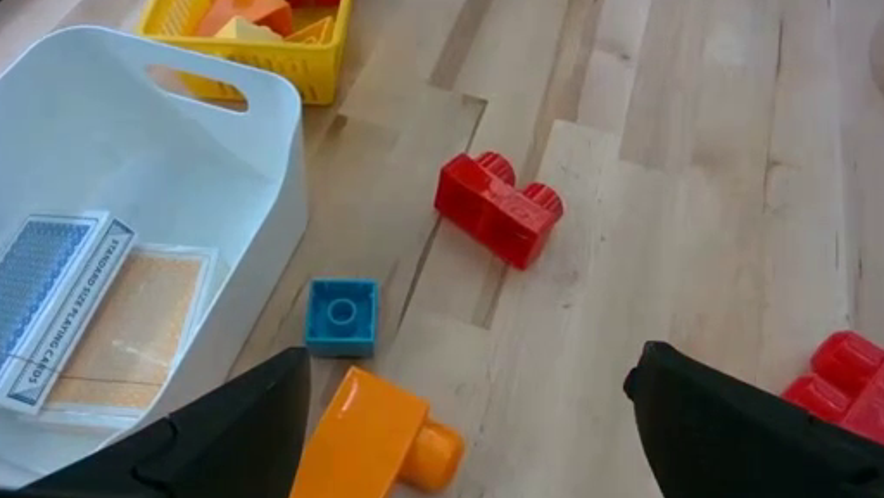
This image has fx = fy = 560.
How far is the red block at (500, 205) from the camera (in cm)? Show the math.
True size ≈ 6.3 cm
Opposite edges: (444, 168), (546, 236)
Size in the image = √((546 − 444)² + (236 − 168)²) = 123 px
Depth = focal length × true size / size in the image = 560 × 6.3 / 123 = 28.7 cm
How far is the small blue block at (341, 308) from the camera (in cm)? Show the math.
True size ≈ 3.6 cm
Opposite edges: (341, 279), (341, 355)
Size in the image = 355 − 279 = 76 px
Depth = focal length × true size / size in the image = 560 × 3.6 / 76 = 26.5 cm
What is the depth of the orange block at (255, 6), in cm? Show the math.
True size ≈ 5.0 cm
Opposite edges: (211, 6), (289, 6)
Size in the image = 289 − 211 = 78 px
Depth = focal length × true size / size in the image = 560 × 5.0 / 78 = 35.9 cm
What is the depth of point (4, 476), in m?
0.230
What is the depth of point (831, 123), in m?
0.359
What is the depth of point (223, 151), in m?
0.306
